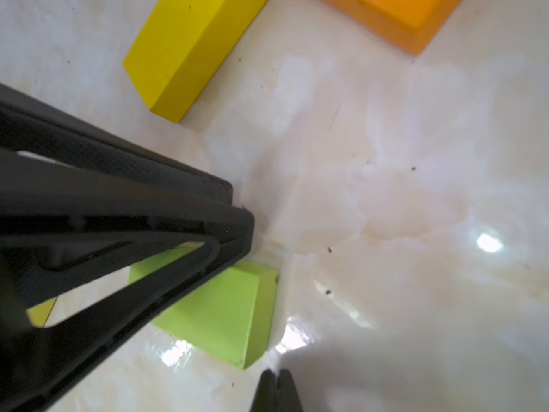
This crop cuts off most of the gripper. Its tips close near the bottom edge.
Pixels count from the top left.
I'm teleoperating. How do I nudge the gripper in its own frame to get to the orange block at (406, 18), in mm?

Right 31 mm, up 102 mm, forward 23 mm

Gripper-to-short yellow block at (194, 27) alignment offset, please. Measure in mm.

Left 33 mm, up 105 mm

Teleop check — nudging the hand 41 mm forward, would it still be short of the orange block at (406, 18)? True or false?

False

